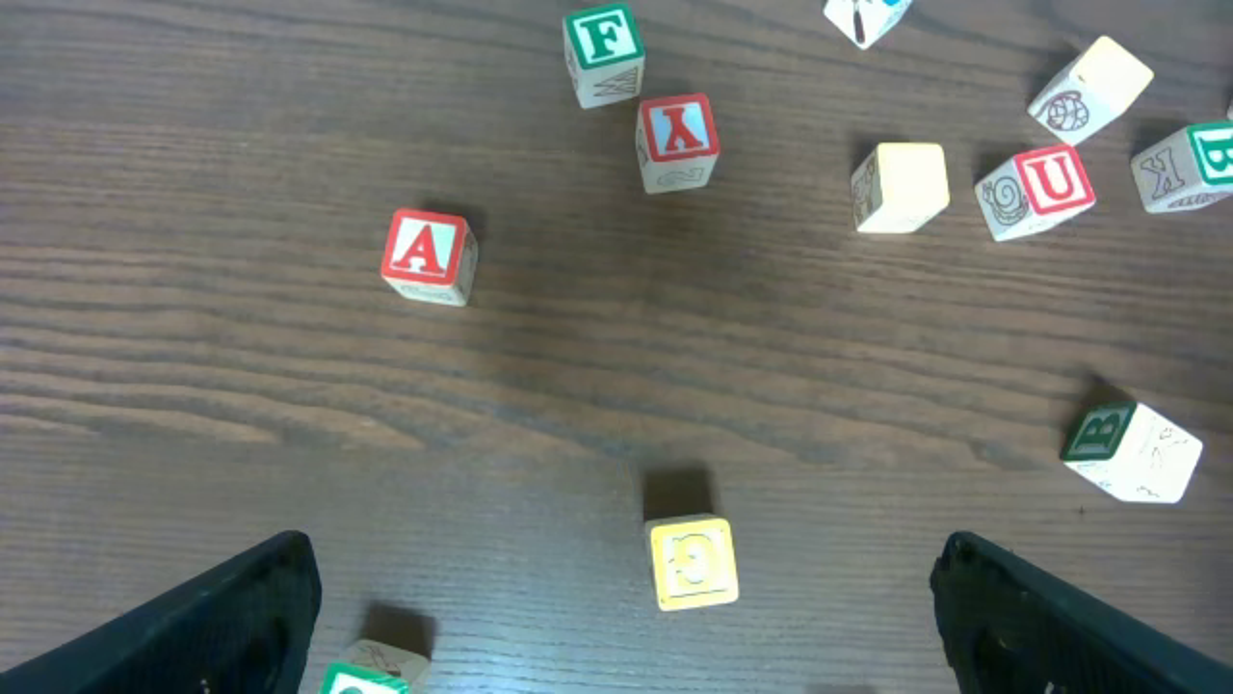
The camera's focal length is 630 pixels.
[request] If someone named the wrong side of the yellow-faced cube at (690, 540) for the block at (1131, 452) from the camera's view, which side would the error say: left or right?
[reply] left
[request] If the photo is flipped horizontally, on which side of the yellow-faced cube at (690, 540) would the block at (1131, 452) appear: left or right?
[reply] left
